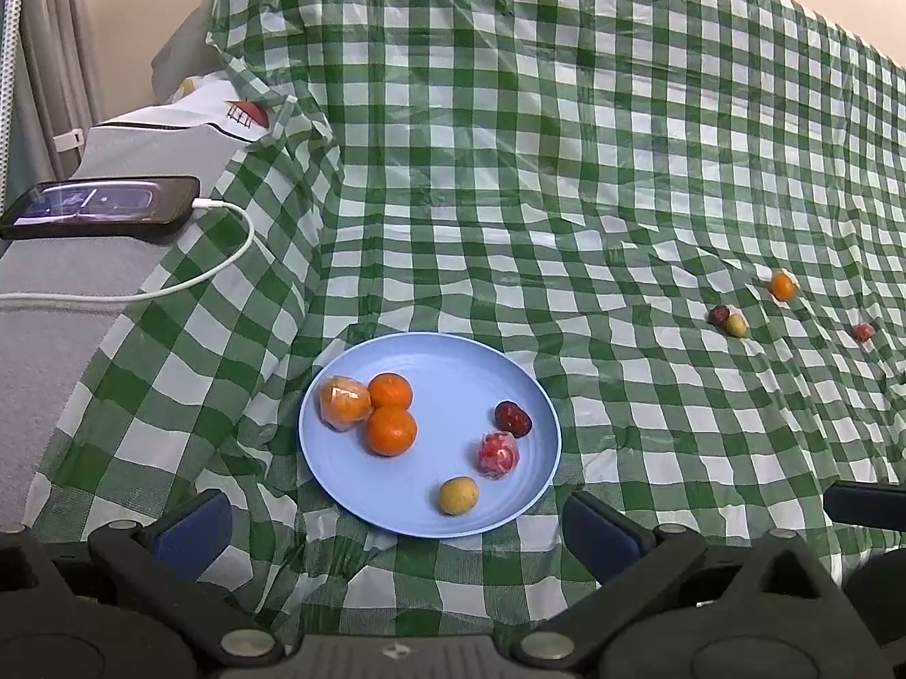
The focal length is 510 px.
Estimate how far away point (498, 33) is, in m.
0.580
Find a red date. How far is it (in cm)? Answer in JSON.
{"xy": [512, 419], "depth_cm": 39.8}
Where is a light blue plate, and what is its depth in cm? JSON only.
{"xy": [459, 379], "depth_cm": 44.1}
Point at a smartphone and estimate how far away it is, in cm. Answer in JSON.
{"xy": [120, 206], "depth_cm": 32.3}
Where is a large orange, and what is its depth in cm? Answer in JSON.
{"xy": [390, 428], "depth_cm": 37.3}
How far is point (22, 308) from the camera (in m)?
0.249
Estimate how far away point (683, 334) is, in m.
0.512
